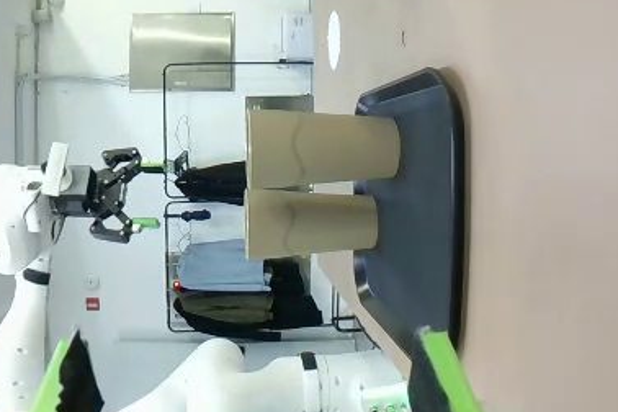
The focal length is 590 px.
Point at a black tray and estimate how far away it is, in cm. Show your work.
Pixel: (409, 277)
Edges: (408, 77), (408, 352)
Apparent size = 352 - 77 = 275 px
Real size ~ 26.2 cm
Depth = focal length * real size / apparent size = 590 * 26.2 / 275 = 56.2 cm
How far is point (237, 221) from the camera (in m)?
4.301
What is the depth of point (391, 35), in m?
0.622
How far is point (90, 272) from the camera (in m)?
4.321
